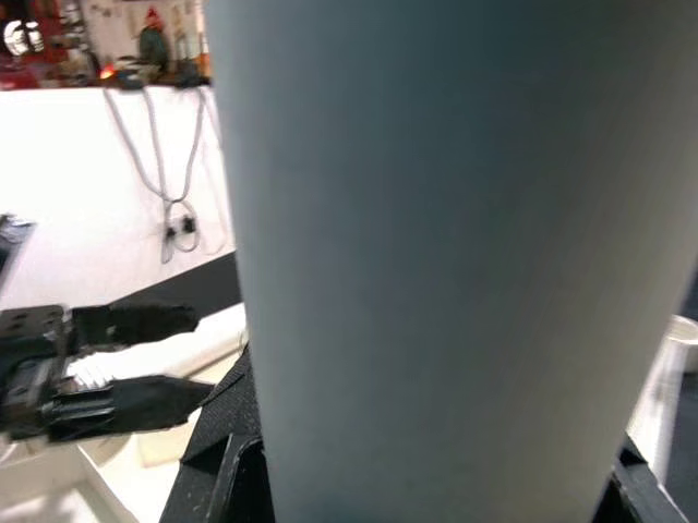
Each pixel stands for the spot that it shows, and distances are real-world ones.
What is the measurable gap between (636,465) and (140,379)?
194mm

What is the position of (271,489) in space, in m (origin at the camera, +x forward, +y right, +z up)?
(0.066, -0.011, -0.034)

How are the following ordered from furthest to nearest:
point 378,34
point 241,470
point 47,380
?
point 47,380
point 241,470
point 378,34

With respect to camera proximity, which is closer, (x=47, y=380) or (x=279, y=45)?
(x=279, y=45)

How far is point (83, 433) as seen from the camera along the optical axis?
7.44 inches

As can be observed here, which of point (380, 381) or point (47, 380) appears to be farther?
point (47, 380)

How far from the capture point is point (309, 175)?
0.05 m

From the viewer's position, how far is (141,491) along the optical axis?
27.8cm

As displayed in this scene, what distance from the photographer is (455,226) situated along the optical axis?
0.147 feet

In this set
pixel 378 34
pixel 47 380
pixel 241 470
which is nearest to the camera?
pixel 378 34

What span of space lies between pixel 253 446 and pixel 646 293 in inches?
2.13

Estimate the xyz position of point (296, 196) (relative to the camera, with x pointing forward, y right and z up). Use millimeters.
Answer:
(48, -6, 7)

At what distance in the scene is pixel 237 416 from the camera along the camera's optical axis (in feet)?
0.23

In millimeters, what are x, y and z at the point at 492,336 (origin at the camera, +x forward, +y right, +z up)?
(48, 16, -8)

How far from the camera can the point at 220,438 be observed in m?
0.07

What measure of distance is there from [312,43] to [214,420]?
5.9cm

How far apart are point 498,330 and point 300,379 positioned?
0.080 ft

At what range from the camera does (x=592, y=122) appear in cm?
4.2

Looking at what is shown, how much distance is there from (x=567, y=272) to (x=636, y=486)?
1.50 inches

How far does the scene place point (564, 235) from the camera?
0.147 feet

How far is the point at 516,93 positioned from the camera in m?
0.04
